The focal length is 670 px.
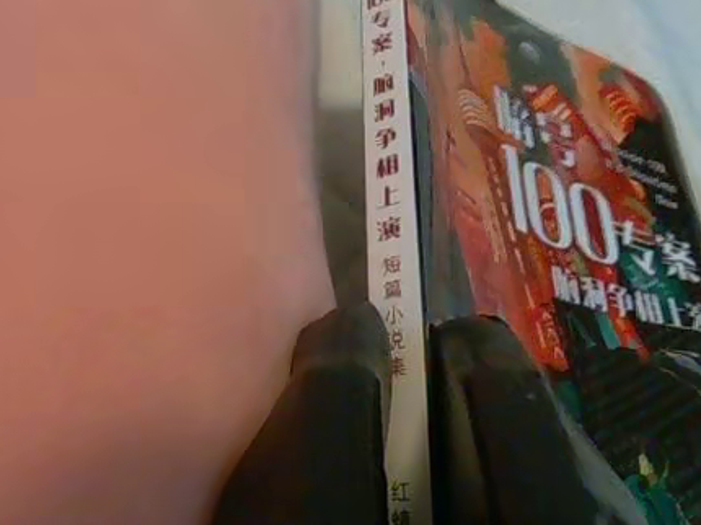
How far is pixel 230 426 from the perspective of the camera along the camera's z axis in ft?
0.259

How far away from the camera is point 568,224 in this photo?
0.630 feet

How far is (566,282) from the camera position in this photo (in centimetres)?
18.2

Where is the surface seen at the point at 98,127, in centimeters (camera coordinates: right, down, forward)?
(-3.0, -1.6, 8.0)

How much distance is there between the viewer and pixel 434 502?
0.267 ft

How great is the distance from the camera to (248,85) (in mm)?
105

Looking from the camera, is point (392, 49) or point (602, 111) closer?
point (392, 49)

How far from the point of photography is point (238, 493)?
63 mm

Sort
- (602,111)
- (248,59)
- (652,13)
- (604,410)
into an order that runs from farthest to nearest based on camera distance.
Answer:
(652,13)
(602,111)
(604,410)
(248,59)

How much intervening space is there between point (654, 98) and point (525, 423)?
0.213 meters

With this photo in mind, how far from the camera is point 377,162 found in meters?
0.113

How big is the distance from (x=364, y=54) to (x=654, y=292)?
0.398 ft

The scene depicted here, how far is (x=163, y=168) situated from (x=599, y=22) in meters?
0.256

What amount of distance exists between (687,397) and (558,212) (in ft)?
0.203

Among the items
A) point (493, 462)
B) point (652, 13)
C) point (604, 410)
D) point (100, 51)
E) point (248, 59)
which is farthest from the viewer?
point (652, 13)

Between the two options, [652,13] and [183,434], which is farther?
[652,13]

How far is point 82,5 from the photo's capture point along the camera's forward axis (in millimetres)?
85

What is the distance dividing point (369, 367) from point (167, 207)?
0.108ft

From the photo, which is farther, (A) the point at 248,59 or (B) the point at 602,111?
(B) the point at 602,111

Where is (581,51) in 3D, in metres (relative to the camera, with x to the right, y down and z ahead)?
(0.083, -0.076, 0.242)

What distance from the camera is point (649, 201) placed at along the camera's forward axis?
0.700 feet

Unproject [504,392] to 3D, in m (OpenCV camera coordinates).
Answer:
(0.017, 0.014, 0.073)

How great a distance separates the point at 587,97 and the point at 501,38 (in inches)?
1.40
